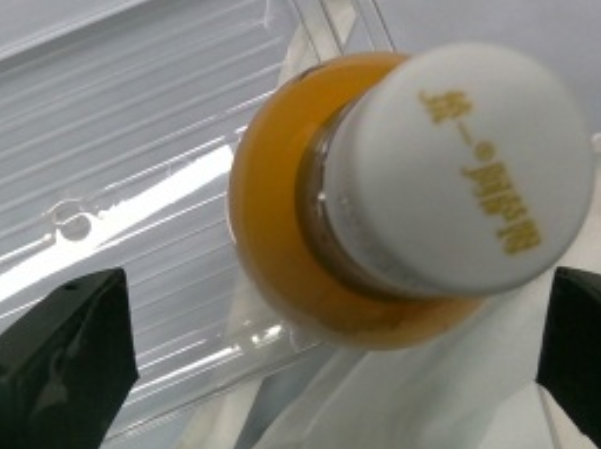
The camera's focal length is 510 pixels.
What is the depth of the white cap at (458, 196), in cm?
7.4
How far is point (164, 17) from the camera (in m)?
0.218
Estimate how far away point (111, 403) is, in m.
0.087
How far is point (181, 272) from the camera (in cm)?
22.3
